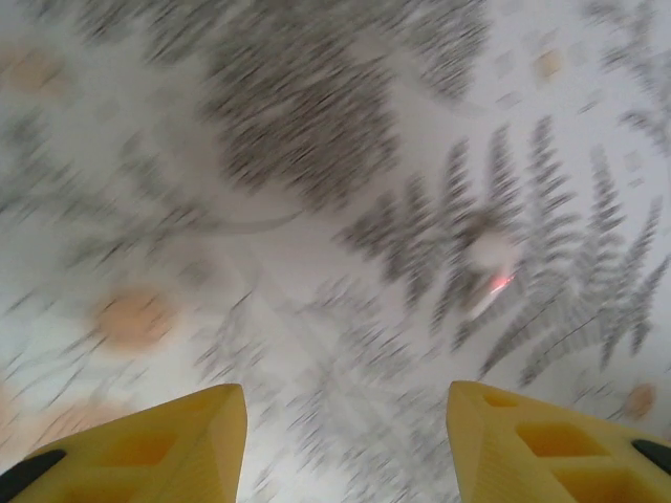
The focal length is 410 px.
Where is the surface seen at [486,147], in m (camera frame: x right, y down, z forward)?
(0.052, -0.037, 0.144)

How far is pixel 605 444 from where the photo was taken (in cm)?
6.2

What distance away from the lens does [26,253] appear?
0.105m

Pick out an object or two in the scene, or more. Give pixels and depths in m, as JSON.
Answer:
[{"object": "red glint", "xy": [499, 283], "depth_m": 0.155}]

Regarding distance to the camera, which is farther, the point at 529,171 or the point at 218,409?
the point at 529,171

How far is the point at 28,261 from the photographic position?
0.105 metres

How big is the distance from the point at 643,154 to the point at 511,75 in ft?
0.245

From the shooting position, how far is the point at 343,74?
124mm

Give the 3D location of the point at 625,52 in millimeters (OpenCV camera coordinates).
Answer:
(111, -78, 157)

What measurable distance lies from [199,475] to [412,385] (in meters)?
0.099

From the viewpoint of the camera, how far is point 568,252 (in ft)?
0.537

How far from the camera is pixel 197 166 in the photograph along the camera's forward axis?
114 mm

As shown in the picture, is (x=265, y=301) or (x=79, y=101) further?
(x=265, y=301)

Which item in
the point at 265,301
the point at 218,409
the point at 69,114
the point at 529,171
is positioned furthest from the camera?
the point at 529,171

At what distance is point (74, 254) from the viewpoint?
0.108 metres

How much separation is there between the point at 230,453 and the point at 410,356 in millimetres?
82

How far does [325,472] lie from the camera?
143mm

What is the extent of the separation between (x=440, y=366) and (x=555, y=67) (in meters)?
0.118
